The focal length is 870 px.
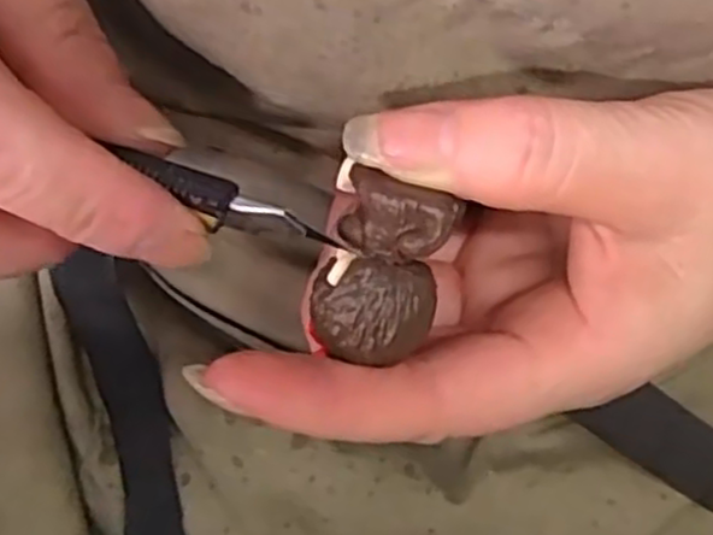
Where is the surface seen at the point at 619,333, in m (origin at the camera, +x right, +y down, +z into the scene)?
(0.054, 0.014, 0.177)

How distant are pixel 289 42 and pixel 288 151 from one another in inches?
2.01

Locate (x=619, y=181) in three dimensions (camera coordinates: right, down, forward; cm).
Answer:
(5.1, -1.7, 16.7)

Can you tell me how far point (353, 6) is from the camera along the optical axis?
16.7cm

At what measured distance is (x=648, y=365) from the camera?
179 millimetres

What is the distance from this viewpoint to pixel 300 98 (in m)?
0.188

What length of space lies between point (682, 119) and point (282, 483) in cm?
18.2

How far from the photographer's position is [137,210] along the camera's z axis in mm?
162

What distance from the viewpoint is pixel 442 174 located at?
16.5cm

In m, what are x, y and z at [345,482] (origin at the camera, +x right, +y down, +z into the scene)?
(-0.004, 0.072, 0.291)

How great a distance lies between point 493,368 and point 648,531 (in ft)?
0.528

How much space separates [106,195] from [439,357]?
0.071m

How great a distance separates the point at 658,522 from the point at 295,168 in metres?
0.181

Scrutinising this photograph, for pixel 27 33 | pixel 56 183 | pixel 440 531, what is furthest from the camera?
pixel 440 531

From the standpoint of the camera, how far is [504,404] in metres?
0.174

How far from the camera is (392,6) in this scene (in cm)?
16.9

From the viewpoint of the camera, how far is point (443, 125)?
0.165 meters

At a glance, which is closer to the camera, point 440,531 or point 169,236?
point 169,236

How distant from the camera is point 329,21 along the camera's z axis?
0.170 m

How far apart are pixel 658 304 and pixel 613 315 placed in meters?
0.010

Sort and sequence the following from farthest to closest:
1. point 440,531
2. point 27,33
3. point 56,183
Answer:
point 440,531 → point 27,33 → point 56,183

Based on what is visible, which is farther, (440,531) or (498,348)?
(440,531)
